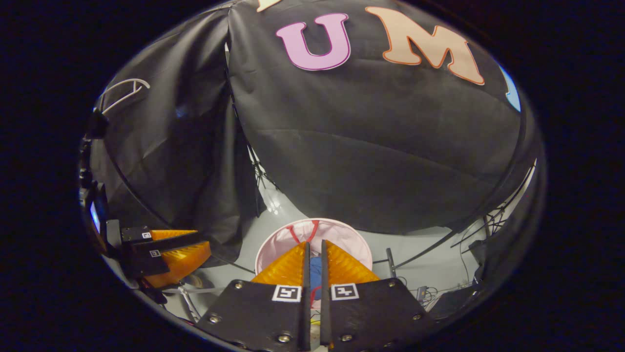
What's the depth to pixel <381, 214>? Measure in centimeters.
I'd estimate 68.1 centimeters.

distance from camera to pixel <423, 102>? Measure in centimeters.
About 30.6 centimeters.

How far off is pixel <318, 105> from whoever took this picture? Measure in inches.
19.1 inches or so.

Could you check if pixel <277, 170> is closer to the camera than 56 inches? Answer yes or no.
yes

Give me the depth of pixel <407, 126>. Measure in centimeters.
The depth is 38.5 centimeters.

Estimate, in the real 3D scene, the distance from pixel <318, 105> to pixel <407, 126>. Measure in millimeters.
Close to 308 millimeters.

